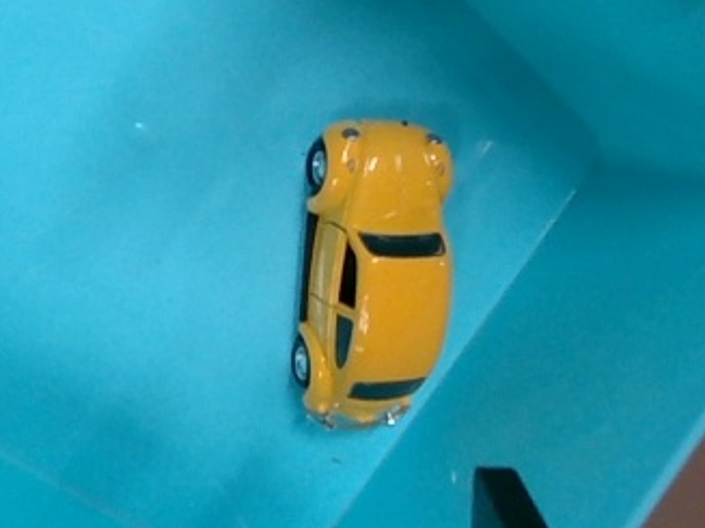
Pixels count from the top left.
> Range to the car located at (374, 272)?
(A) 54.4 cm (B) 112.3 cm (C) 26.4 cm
(C)
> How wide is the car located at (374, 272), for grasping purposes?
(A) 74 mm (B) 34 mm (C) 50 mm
(C)
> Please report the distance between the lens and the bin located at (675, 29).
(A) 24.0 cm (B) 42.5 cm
(A)
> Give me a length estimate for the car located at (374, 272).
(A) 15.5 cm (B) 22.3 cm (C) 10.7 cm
(C)
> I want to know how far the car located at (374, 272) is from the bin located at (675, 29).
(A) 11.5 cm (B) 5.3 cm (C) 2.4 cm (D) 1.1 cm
(A)
